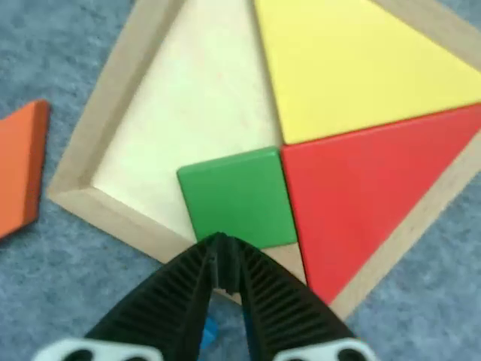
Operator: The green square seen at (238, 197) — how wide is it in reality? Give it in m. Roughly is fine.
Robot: I'd say 0.04 m.
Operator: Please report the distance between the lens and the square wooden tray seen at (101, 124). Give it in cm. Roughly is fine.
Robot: Maybe 11 cm.
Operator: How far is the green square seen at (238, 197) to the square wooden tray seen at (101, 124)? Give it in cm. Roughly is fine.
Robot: The distance is about 5 cm.
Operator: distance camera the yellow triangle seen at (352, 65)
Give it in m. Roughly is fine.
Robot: 0.10 m.
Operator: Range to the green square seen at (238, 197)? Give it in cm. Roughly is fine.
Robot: 12 cm, roughly.
